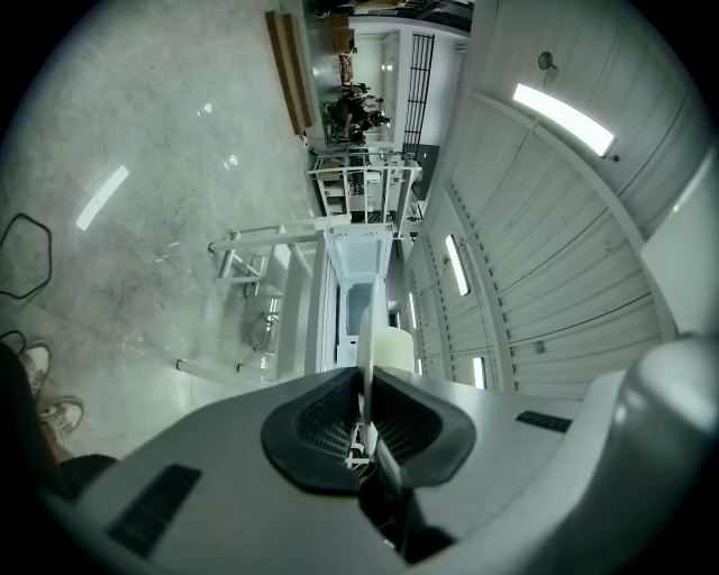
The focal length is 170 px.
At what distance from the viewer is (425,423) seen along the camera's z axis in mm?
56

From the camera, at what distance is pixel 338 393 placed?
83mm

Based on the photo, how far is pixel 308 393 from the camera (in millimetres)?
68

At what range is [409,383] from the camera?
81 mm

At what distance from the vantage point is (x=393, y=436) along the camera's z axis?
0.075 meters

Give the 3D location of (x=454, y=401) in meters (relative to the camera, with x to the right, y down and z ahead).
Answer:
(0.039, 0.048, 0.058)

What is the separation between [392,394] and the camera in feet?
0.262

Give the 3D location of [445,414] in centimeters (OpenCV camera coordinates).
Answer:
(3.2, 4.8, 5.1)

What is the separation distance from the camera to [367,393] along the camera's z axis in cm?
9.5

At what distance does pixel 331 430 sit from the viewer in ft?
0.239

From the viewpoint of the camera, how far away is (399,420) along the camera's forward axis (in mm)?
71
